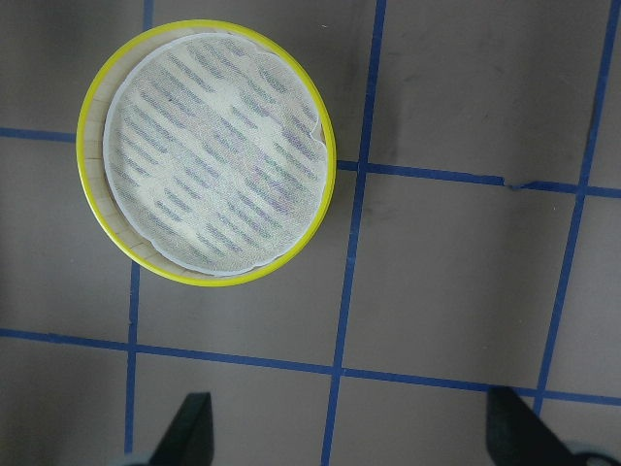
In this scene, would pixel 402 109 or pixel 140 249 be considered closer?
pixel 140 249

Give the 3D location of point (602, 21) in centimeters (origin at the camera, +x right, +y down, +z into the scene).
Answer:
(29.4, -21.5, 45.4)

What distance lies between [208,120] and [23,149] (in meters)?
0.25

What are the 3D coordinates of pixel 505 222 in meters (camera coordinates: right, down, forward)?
(0.210, -0.011, 0.493)

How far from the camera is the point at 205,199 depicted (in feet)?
1.36

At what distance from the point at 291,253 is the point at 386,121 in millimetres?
192

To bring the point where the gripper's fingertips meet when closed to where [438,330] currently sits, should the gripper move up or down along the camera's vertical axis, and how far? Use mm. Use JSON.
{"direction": "down", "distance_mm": 54}

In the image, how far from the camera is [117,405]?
1.810ft

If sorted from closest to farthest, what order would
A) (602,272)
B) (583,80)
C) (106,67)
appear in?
(106,67) < (583,80) < (602,272)

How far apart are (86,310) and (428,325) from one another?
1.311 ft

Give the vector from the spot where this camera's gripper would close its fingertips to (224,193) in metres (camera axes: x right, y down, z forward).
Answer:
(-0.092, -0.094, 0.254)

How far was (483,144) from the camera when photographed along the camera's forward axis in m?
0.48

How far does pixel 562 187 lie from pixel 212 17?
0.41 m

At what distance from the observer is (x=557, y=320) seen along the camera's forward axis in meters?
0.51

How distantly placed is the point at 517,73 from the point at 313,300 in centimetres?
32.6

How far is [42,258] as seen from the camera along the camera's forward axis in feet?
1.72

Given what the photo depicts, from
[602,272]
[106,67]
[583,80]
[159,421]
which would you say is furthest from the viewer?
[159,421]

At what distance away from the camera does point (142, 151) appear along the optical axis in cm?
41.0

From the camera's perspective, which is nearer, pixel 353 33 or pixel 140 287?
pixel 353 33

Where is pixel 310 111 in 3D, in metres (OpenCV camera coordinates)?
(-0.001, -0.107, 0.394)

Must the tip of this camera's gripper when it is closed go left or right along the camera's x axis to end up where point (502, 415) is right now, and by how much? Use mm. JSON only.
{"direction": "right", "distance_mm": 44}

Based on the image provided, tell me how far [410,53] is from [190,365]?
0.43 metres

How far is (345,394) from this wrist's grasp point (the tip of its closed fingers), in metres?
0.40

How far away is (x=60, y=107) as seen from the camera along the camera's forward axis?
1.624 ft

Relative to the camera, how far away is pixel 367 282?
0.51 m

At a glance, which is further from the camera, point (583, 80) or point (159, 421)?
point (159, 421)

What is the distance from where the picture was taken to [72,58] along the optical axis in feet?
1.59
